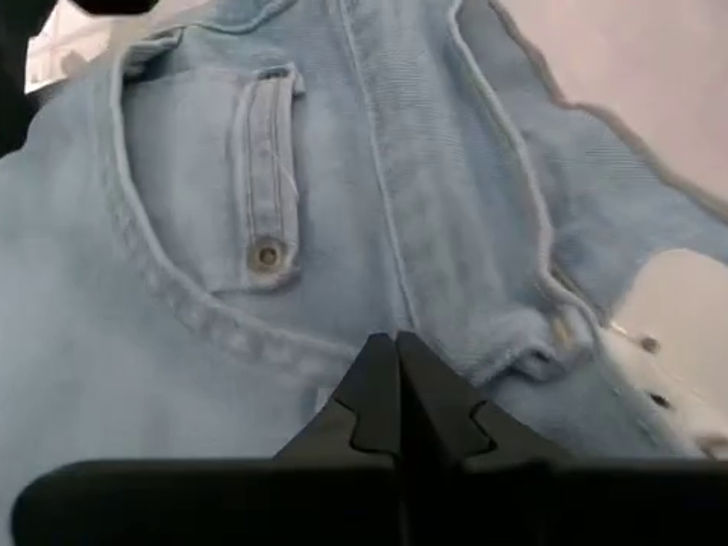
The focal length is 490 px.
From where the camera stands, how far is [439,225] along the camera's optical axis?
14.9 centimetres

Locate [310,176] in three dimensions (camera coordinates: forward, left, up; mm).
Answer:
(167, 19, 33)

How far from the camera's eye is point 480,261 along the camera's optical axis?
0.470ft

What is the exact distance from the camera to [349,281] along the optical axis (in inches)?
5.89

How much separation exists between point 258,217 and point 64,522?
13.2 cm

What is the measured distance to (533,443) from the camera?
0.062m

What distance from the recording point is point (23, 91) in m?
0.212

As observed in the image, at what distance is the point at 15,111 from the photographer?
21.1cm

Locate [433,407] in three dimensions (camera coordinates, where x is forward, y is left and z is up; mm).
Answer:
(73, -10, -20)

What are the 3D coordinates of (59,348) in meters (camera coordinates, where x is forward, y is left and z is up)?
(0.152, 0.097, -0.024)

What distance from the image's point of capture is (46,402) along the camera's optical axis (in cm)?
14.4

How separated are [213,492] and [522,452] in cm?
4.0

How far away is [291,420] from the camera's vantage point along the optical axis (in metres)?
0.134

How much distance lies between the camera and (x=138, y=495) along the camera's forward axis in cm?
3.3
